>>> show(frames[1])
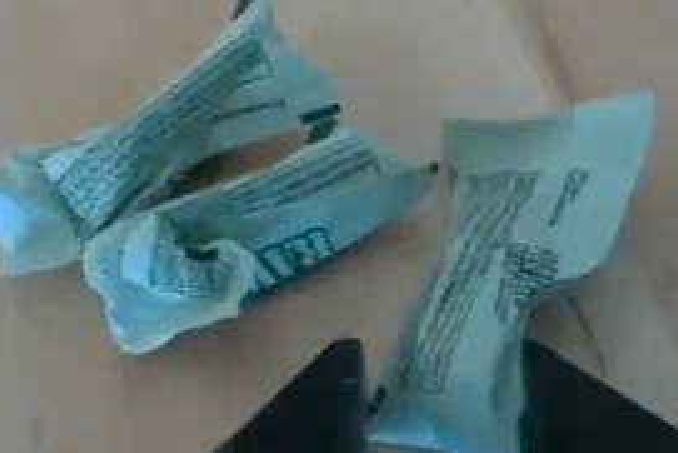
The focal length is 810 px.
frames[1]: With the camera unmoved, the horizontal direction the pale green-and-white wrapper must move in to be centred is right.
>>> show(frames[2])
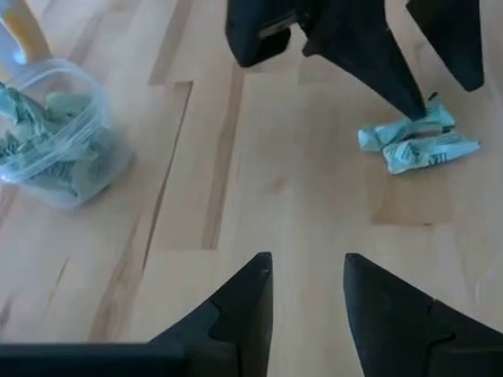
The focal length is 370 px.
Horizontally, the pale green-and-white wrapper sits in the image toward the right.
